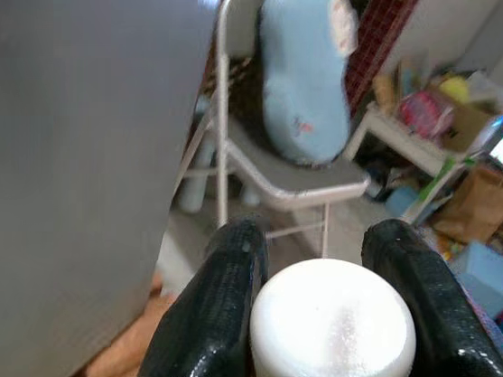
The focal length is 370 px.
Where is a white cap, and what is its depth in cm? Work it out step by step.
Pixel: (333, 329)
Edge pixels: (252, 346), (414, 346)
Size in pixels = 414 − 252 = 162 px
Real size ≈ 2.7 cm
Distance = focal length × real size / size in pixels = 370 × 2.7 / 162 = 6.2 cm
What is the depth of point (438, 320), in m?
0.06
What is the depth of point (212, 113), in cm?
90.0
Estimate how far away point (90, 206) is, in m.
0.43
